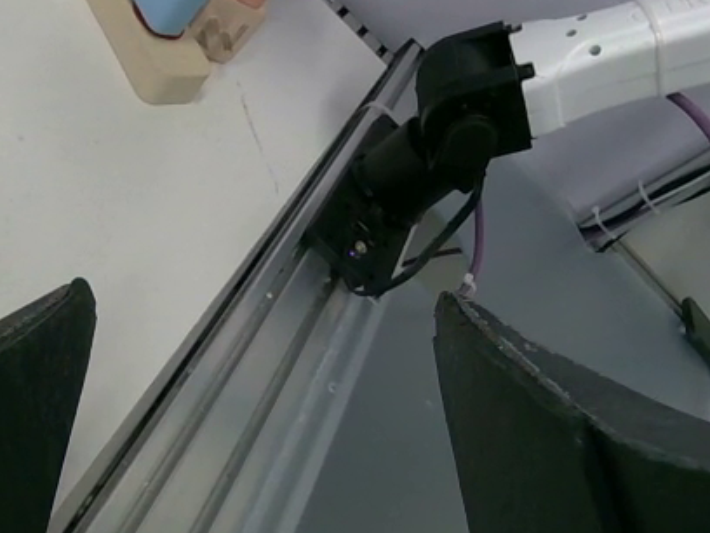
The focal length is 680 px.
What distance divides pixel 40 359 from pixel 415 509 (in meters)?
0.335

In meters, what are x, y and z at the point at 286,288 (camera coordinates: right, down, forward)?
(-0.044, 0.013, 0.431)

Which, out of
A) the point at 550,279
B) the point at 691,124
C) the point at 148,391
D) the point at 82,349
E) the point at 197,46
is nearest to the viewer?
the point at 82,349

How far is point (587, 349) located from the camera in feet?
2.181

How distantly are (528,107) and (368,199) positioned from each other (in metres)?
0.137

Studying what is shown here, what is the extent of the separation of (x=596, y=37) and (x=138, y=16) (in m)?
0.285

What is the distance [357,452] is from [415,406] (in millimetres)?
67

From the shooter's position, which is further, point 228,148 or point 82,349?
point 228,148

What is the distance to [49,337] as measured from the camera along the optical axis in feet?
0.387

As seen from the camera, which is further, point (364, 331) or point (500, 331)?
point (364, 331)

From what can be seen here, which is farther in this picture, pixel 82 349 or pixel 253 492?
pixel 253 492

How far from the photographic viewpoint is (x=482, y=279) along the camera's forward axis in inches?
23.48

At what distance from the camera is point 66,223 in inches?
13.51

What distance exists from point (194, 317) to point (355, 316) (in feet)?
0.414

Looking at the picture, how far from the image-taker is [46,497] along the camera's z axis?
0.393ft

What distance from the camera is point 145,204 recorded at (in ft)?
1.264

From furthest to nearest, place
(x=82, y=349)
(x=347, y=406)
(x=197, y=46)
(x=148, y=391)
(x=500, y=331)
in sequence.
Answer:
1. (x=197, y=46)
2. (x=347, y=406)
3. (x=148, y=391)
4. (x=82, y=349)
5. (x=500, y=331)

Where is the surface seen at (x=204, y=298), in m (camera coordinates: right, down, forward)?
(-0.086, 0.018, 0.383)

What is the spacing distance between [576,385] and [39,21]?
410 mm

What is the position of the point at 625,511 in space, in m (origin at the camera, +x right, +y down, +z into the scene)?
(0.026, 0.024, 0.070)

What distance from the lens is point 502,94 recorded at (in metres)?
0.424

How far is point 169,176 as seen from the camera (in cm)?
40.9

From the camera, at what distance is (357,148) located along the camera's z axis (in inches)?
21.91
